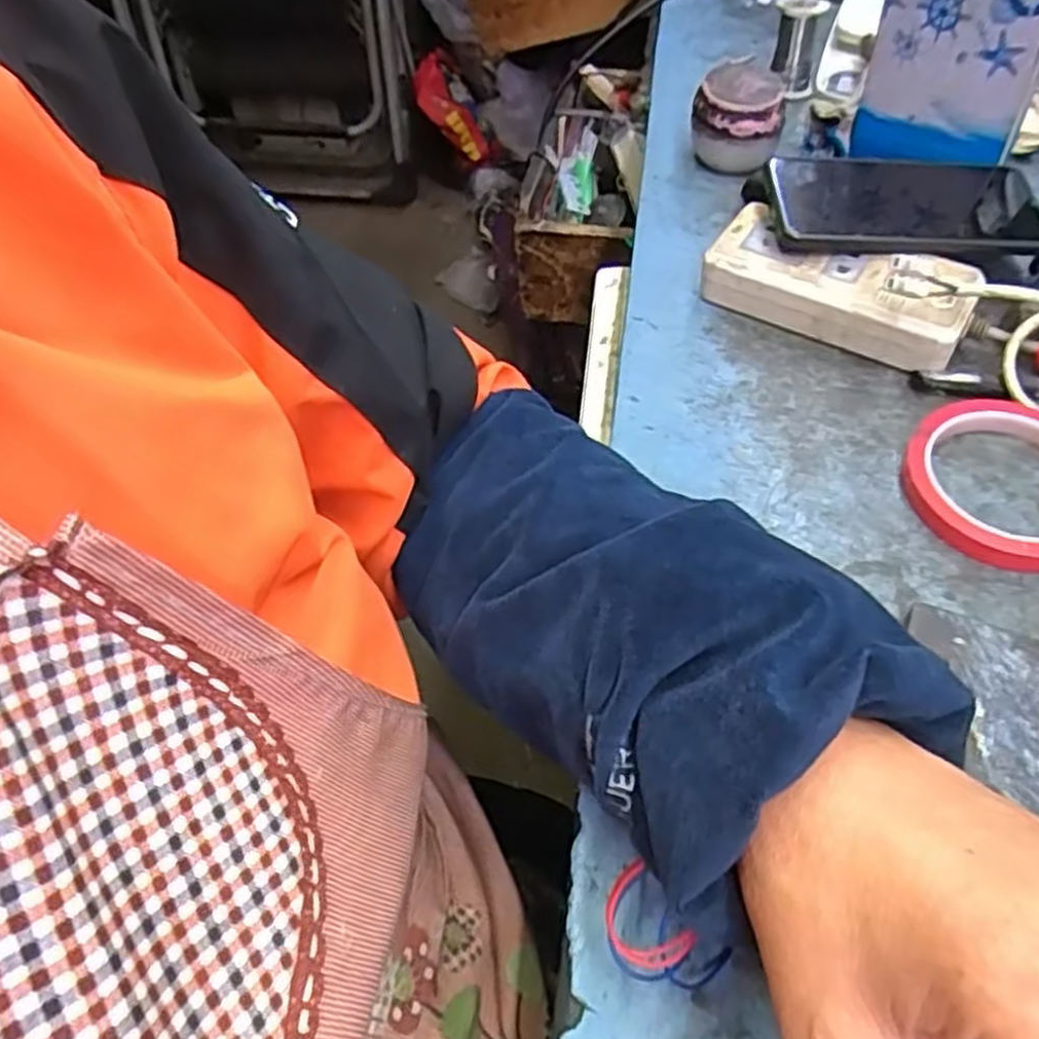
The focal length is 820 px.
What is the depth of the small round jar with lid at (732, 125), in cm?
56.7
